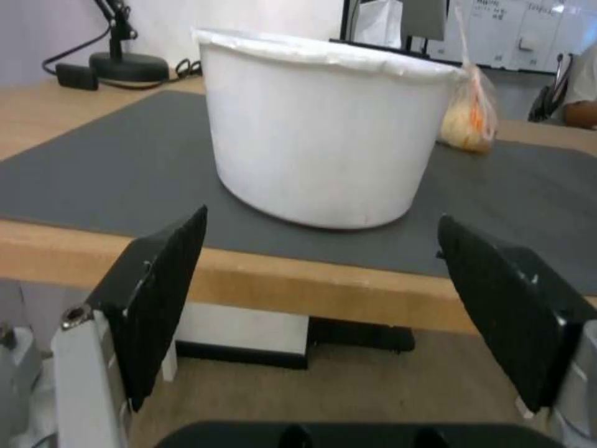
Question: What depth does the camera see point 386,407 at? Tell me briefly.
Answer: Relative to the camera, point 386,407 sits at a depth of 103.3 centimeters.

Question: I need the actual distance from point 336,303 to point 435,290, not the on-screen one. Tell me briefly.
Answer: The segment joining point 336,303 and point 435,290 has a length of 6.6 centimeters.

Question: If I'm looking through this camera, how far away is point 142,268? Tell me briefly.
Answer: The z-distance from the camera to point 142,268 is 8.9 centimeters.

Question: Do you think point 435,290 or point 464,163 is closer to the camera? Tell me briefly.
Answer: Looking at point 435,290 and point 464,163, the camera sits closer to point 435,290.

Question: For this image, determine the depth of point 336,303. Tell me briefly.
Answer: The camera sees point 336,303 at a depth of 19.7 centimeters.

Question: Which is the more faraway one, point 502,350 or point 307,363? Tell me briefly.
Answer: Of the two, point 502,350 and point 307,363, the farther is point 307,363.

